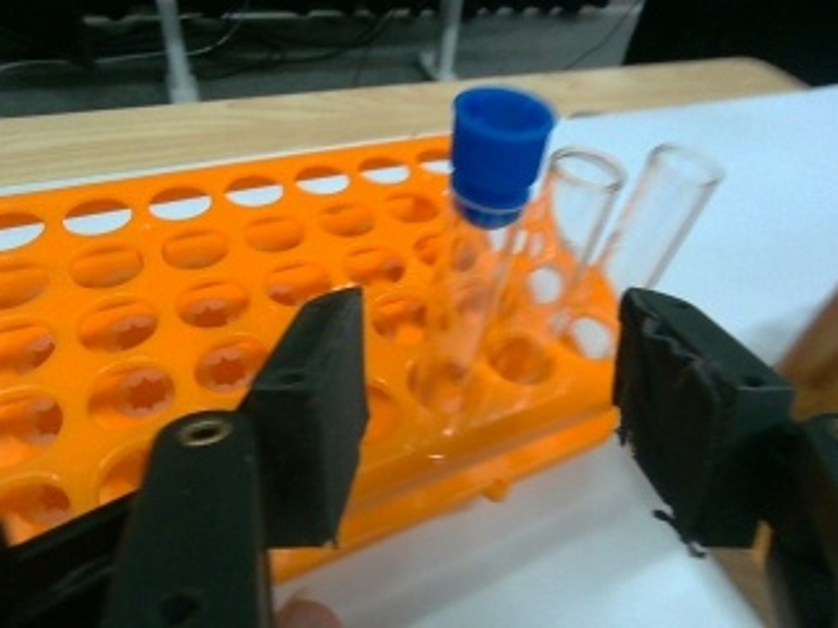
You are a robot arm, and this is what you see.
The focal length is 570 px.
Question: To bring the orange rack at x=90, y=302 to the middle of the view, should the viewport pan left or right?
Answer: left

Question: The orange rack at x=90, y=302 would fall on which page of a book spread, right or left, if the image is printed mirrored?
Answer: right

